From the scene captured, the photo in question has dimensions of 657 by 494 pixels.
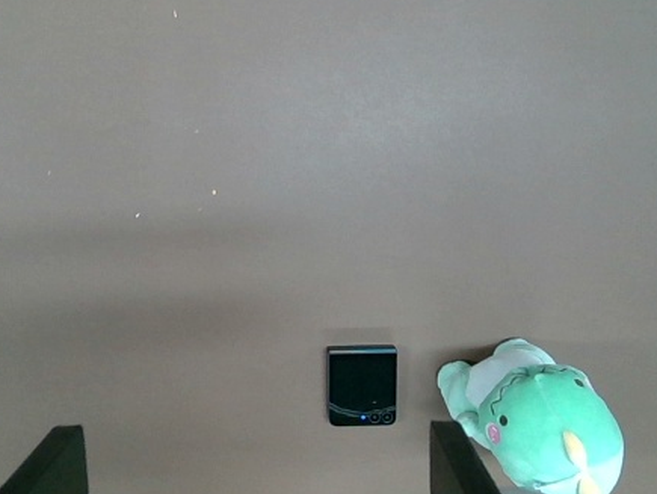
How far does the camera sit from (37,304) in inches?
23.19

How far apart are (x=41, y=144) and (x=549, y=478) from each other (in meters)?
0.54

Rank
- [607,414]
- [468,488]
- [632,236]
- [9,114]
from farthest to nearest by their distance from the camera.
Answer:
[632,236] > [9,114] > [607,414] > [468,488]

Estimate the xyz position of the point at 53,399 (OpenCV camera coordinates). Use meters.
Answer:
(-0.290, 0.161, 0.606)

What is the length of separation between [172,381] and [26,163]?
26.8cm

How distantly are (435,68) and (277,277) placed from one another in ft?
0.86

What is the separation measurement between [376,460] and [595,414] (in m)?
0.26

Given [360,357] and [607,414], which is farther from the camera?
[360,357]

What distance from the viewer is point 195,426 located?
622 millimetres

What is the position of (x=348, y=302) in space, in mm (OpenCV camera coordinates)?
(19, 57, 612)

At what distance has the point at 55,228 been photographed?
1.898 ft

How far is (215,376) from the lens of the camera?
0.61 metres

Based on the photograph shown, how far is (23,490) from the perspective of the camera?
0.389 ft

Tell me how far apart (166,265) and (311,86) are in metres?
0.23

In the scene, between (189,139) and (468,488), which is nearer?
(468,488)

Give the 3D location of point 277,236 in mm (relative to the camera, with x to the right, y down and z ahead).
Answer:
(-53, -11, 596)

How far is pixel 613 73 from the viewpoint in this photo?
1.942 feet

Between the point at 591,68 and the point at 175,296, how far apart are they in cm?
47.9

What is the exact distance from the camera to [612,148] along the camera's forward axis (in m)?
0.60

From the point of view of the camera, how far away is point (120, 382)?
608 mm

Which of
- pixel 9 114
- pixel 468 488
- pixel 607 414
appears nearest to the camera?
pixel 468 488

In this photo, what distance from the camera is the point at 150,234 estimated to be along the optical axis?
58.6 centimetres

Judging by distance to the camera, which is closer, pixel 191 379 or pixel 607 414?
pixel 607 414
